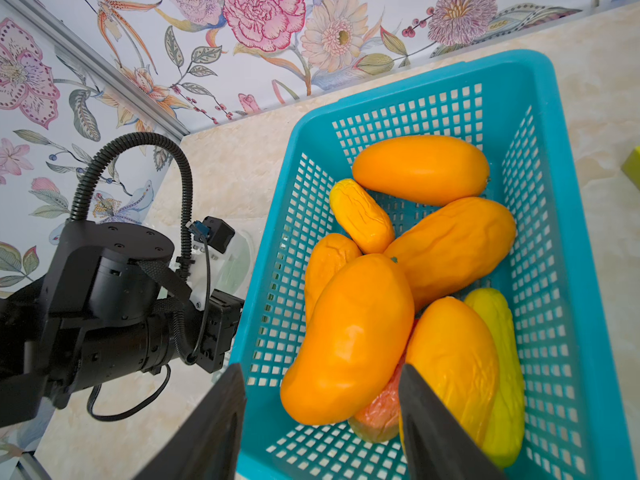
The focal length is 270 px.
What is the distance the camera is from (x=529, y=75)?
0.223m

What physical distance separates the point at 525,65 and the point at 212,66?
0.551 meters

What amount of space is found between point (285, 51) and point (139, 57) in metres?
0.344

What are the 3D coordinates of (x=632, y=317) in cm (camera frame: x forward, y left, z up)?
(21.5, -25.5, -5.9)

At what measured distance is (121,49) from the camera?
22.28 inches

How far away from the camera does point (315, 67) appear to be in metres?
0.499

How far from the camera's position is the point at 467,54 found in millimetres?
388

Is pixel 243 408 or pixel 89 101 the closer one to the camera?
pixel 243 408

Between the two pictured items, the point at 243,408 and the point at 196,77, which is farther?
the point at 196,77

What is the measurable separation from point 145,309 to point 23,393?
0.072 m

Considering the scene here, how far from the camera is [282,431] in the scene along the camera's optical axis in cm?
24.5

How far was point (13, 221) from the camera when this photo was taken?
20.72 inches

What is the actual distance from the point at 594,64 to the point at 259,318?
462mm

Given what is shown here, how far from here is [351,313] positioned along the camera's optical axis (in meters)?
0.204

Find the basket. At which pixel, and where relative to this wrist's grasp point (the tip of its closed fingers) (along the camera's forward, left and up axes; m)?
(548, 257), offset (0.087, -0.157, 0.036)

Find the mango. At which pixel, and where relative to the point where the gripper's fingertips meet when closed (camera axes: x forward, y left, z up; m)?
(349, 336), offset (0.105, -0.019, -0.019)

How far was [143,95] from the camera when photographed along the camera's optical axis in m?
0.675

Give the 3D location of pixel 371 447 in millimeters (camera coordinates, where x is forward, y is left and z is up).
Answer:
(236, -44, -166)

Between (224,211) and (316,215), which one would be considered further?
(224,211)
